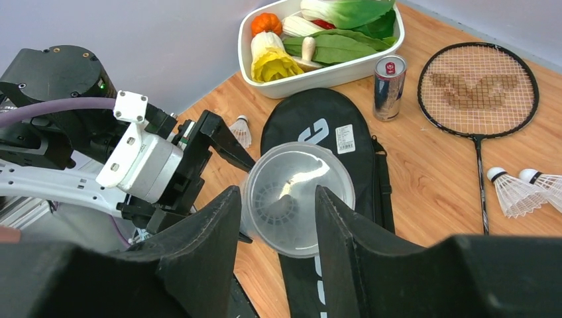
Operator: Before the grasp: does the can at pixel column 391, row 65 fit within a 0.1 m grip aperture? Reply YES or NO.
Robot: YES
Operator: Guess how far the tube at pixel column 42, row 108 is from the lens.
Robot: 17.2 cm
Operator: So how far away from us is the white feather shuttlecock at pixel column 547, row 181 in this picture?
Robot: 42.2 cm
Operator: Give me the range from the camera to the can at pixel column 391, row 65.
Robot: 47.2 cm
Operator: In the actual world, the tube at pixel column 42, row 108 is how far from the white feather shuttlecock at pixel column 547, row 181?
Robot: 60.6 cm
